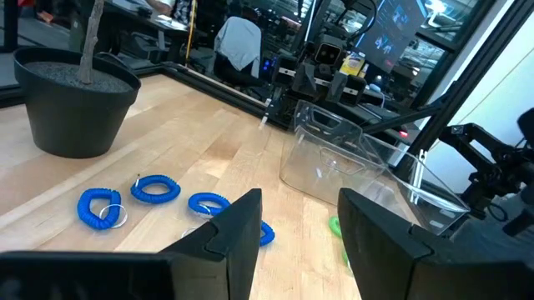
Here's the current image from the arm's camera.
> Sideways bump of the blue coil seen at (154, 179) with the gripper: trailing edge is left or right, camera view?
right
> To slide the blue coil to the nearest side edge of the photo, which way should it move, right or left?
left
